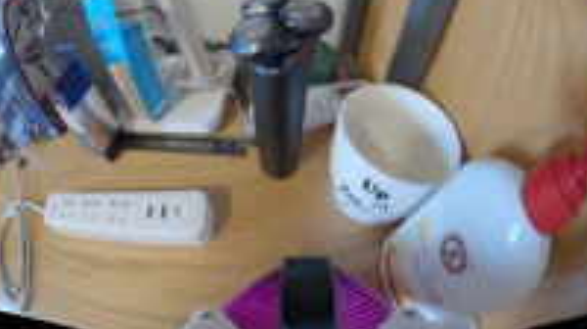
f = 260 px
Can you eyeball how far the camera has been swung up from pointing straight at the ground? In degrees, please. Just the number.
34
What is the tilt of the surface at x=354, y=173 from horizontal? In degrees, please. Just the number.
89
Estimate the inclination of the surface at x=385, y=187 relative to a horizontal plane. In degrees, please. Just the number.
86
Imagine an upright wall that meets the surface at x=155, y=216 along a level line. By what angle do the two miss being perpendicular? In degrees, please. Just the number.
2
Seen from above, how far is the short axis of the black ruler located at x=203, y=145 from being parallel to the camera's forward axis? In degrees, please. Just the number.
4
